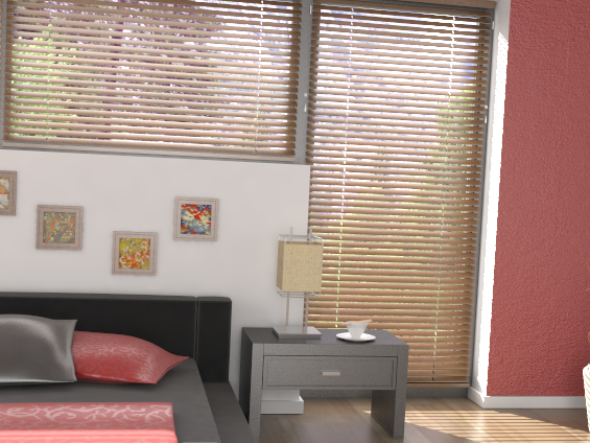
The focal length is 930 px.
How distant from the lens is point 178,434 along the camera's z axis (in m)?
2.96

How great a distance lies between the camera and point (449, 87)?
15.8ft

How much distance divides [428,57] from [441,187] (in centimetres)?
67

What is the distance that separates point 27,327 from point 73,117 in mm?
1295

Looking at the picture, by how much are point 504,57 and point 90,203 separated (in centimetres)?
218

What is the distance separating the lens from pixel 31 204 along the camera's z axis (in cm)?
421

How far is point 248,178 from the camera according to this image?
4373mm

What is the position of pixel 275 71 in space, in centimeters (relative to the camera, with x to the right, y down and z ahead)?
(-10, -76, 470)

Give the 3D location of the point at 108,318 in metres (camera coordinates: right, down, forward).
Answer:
(-0.83, 0.43, 4.11)

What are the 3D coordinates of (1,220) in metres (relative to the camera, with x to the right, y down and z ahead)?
(-1.32, 0.00, 4.20)

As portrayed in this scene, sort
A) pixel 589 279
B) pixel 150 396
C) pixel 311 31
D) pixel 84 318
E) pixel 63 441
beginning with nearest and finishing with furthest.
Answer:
pixel 63 441
pixel 150 396
pixel 84 318
pixel 589 279
pixel 311 31

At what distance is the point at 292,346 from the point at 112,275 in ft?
3.05

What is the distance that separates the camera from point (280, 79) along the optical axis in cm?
466

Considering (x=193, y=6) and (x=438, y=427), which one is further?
(x=193, y=6)

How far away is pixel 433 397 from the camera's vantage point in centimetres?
492

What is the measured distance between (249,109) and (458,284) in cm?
146

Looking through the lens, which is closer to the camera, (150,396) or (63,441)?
(63,441)

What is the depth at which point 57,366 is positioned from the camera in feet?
11.5

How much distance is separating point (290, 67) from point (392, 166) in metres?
0.72

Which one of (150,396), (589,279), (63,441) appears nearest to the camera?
(63,441)

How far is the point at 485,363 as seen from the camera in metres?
4.78

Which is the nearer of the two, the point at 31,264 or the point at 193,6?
the point at 31,264

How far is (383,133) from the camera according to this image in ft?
15.8
